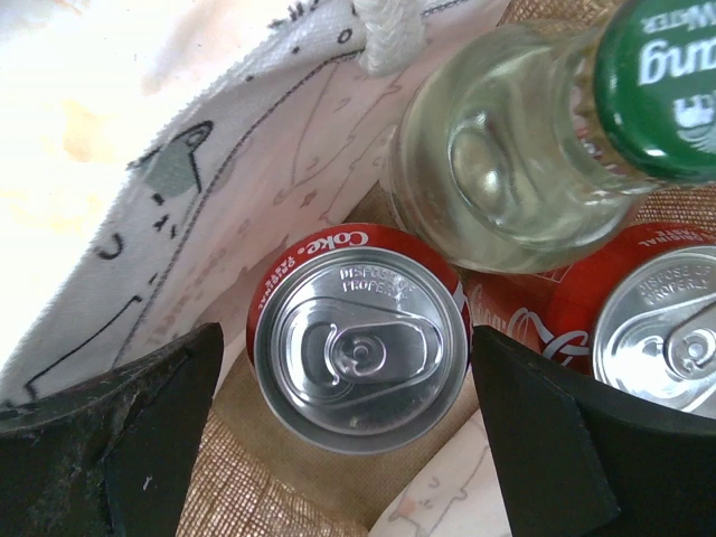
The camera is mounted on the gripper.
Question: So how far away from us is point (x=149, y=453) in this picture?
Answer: 9.8 centimeters.

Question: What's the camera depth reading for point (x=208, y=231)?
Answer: 10.7 centimeters.

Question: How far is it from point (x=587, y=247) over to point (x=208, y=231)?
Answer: 9.1 centimeters.

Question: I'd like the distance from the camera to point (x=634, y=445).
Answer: 6.1 centimeters.

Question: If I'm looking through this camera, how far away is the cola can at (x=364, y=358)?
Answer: 10.9 centimeters.

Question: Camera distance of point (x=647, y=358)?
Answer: 11.0 centimeters.

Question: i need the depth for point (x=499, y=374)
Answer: 11.9 centimeters.

